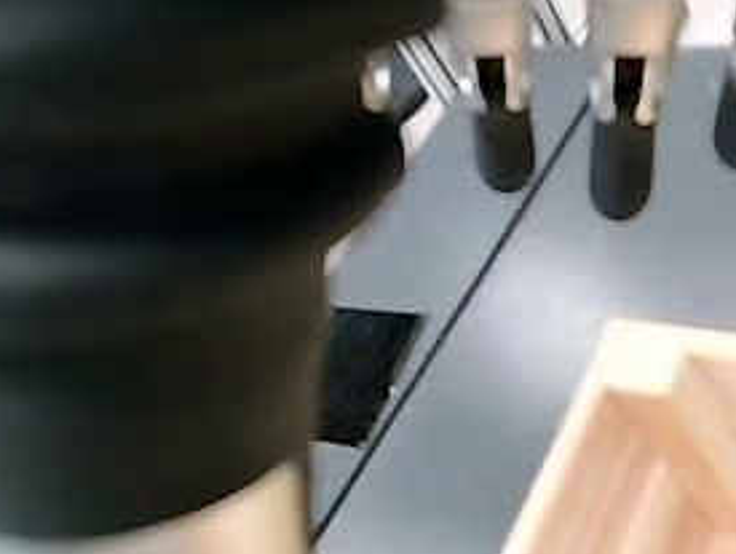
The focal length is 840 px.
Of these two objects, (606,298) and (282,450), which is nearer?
(282,450)

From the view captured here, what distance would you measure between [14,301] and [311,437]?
0.030 m

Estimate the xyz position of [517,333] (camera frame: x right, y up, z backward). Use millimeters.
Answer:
(99, -37, -555)

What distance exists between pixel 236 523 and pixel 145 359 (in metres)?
0.018

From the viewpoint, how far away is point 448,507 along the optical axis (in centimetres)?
48.8

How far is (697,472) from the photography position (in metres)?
0.340

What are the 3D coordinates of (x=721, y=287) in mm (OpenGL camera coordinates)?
(212, -5, -487)

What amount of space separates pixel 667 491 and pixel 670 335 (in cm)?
8.8

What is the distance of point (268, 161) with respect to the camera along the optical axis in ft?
0.199

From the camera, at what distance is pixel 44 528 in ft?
0.228

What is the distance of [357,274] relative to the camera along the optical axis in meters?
0.692

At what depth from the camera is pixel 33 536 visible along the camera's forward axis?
0.070 metres

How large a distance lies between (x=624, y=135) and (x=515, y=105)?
0.022 metres

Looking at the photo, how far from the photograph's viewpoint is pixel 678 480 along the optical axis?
35.6cm

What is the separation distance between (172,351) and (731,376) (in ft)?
0.926

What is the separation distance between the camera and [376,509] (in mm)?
518

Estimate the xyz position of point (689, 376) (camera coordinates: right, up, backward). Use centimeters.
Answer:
(12.1, -3.7, -30.5)

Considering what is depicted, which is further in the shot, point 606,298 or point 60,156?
point 606,298

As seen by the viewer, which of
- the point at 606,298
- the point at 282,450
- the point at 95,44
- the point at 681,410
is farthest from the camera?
the point at 606,298

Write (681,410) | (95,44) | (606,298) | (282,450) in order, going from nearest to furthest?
(95,44), (282,450), (681,410), (606,298)

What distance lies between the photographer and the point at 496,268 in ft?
2.001
